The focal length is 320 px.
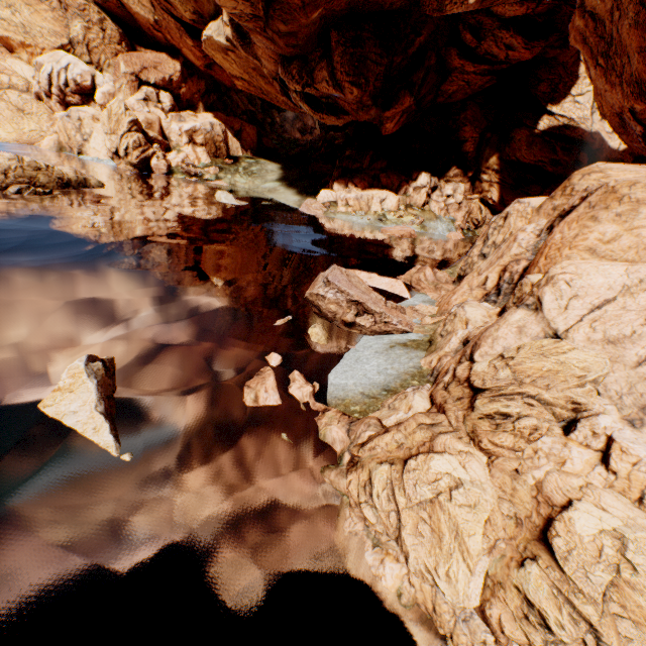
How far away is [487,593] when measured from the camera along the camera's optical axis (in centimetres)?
521

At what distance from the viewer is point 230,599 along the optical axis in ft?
18.7

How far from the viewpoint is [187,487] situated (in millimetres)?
7332

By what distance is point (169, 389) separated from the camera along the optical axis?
9.92 meters

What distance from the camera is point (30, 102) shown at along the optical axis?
53844mm

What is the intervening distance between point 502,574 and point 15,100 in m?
81.7

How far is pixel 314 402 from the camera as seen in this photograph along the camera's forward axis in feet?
34.3

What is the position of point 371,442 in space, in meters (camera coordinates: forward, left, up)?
(7.13, -1.08, -2.64)

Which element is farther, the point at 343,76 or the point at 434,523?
the point at 343,76

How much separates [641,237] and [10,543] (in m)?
16.6

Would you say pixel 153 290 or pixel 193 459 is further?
pixel 153 290

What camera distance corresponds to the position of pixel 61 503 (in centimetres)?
660

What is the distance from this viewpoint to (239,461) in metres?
8.12

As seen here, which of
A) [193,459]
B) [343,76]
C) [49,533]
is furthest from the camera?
[343,76]

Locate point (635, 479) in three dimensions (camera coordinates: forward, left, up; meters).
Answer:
(5.71, -5.52, -2.78)

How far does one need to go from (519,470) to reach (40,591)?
28.6 feet

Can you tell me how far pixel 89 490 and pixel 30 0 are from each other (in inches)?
3272

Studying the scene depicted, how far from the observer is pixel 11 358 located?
993 cm

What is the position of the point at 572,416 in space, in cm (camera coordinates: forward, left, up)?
(681, -527, -197)

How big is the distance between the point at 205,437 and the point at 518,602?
23.8 feet

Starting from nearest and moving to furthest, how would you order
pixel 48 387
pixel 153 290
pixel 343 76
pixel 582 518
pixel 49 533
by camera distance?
pixel 582 518, pixel 49 533, pixel 48 387, pixel 153 290, pixel 343 76

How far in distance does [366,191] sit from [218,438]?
135 feet

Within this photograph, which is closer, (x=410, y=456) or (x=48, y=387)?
(x=410, y=456)
